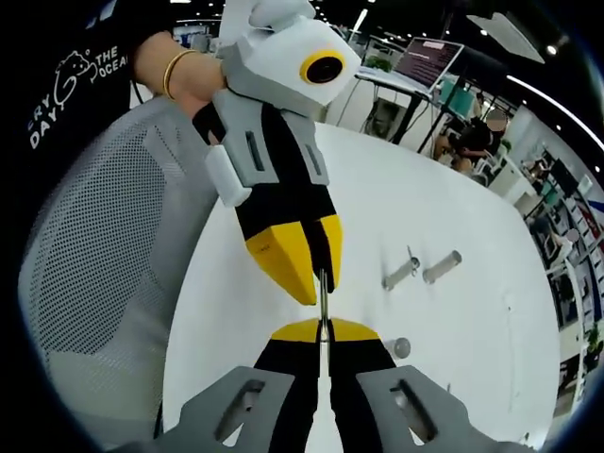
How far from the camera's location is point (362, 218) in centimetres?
30.0

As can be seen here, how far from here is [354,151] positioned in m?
0.422

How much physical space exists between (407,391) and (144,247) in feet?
0.965

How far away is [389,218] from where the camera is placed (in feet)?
1.033

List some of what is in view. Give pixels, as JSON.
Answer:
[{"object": "cotter pin", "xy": [322, 294]}]

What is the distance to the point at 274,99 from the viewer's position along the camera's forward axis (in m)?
0.105

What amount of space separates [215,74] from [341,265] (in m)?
0.233

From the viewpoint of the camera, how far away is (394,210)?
0.329 metres

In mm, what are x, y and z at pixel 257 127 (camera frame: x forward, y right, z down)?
(99, -32, -58)

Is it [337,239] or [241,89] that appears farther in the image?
[337,239]

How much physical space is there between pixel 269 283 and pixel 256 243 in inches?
5.22

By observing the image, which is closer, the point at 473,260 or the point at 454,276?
the point at 454,276

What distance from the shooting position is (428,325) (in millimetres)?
215

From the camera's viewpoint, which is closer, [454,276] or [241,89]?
[241,89]

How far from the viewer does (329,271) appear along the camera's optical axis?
0.387ft

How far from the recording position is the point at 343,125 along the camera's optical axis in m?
1.762

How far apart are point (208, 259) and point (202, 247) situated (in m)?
0.018

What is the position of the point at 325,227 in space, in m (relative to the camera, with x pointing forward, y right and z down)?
(0.117, 0.006, -0.002)
